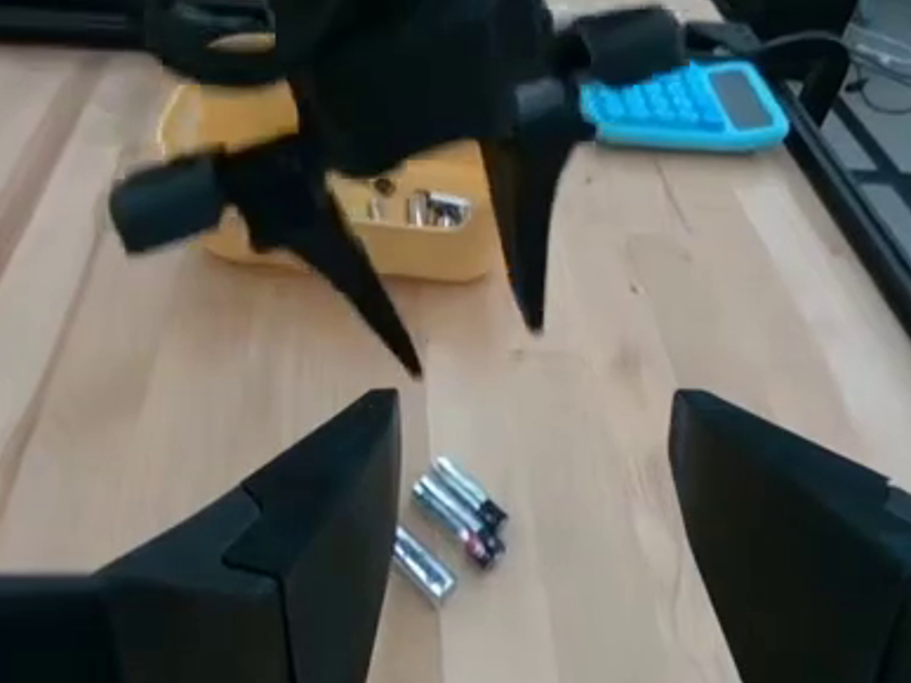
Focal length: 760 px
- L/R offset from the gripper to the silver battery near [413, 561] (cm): 3 to the left
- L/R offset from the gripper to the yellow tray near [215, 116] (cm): 17 to the left
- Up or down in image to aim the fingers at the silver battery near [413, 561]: down
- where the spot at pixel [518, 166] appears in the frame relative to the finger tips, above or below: above
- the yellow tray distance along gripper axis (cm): 39
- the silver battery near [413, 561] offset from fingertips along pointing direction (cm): 18
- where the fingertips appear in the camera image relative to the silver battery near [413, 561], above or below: above
